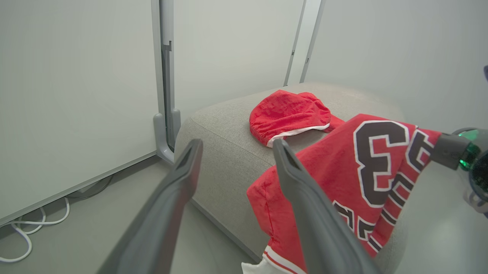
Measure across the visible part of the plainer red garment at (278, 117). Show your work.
Actual size ≈ 17.7 cm
Endpoints: (249, 125), (324, 105)
Apparent size = √((324 - 249)² + (125 - 105)²) = 78 px
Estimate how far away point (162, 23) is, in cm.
59.5
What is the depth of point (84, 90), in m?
0.485
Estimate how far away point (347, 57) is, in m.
1.188
